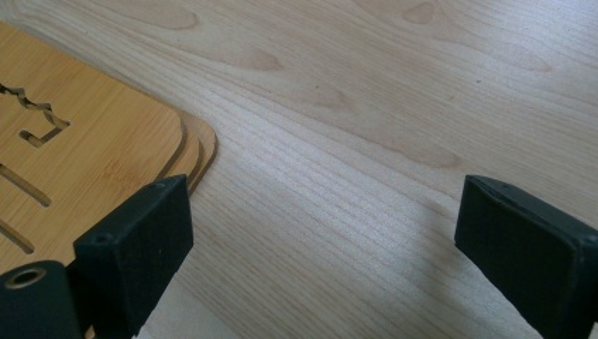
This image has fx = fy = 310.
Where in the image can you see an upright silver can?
I don't see any upright silver can in this image.
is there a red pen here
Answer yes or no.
no
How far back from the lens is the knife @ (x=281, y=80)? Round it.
I don't see the knife anywhere in the frame.
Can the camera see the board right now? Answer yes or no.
yes
